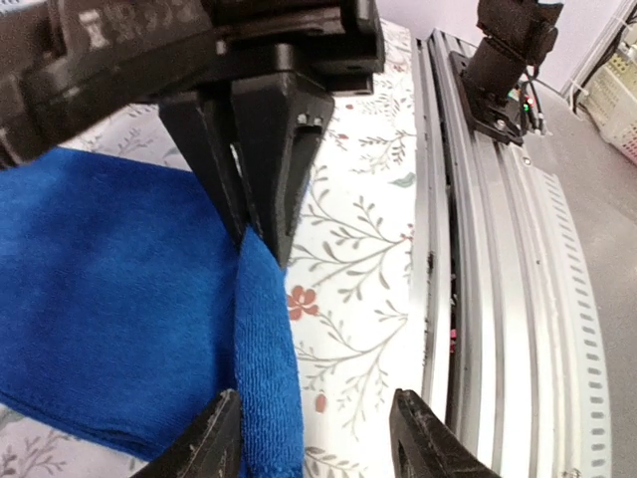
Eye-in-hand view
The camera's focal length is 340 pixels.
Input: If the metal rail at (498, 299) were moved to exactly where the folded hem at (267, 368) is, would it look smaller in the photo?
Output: no
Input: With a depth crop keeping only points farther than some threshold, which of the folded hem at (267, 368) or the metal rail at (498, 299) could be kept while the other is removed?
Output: the metal rail
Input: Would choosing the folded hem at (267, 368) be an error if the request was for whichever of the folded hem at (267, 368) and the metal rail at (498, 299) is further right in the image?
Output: yes
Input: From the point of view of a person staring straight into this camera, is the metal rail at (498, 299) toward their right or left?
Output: left
